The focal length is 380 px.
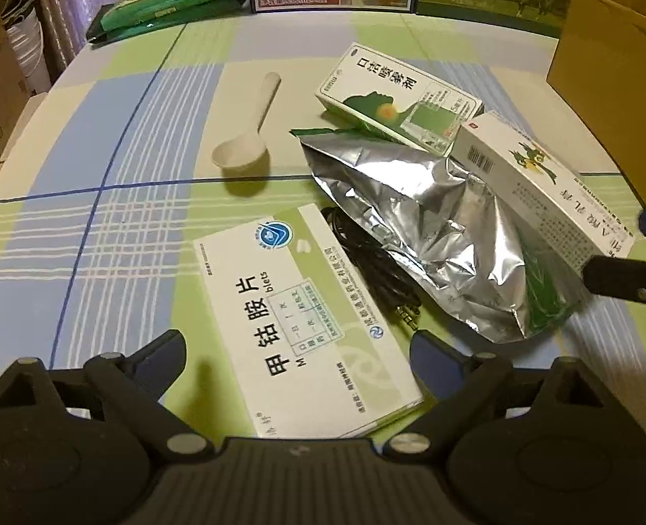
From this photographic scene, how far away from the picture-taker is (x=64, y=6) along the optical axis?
0.923 m

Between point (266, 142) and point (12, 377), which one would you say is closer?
point (12, 377)

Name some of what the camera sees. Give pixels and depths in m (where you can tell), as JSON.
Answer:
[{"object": "white spoon", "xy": [263, 105], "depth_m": 0.296}, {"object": "green-and-white spray box", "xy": [397, 97], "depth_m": 0.246}, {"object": "green packet", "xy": [169, 6], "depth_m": 0.377}, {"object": "cardboard box", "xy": [624, 48]}, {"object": "flat white-and-green medicine box", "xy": [308, 318]}, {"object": "checked tablecloth", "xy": [97, 221], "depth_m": 0.227}]

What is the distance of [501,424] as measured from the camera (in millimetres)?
64

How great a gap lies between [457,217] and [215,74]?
0.890 ft

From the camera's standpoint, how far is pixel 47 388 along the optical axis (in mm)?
68

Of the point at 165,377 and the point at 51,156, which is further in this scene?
the point at 51,156

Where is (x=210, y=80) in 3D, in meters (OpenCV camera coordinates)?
(-0.105, -0.172, 0.321)

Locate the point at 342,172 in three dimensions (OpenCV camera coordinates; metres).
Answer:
(0.011, -0.050, 0.208)

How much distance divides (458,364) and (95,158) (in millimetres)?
295

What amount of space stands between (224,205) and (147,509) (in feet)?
0.696

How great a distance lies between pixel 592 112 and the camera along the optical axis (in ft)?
0.988

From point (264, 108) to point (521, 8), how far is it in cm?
44.9

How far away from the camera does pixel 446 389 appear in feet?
0.378

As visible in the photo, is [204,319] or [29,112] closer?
[204,319]

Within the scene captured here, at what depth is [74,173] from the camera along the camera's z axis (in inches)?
9.88

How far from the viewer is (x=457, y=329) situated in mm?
194

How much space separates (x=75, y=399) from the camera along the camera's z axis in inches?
3.15
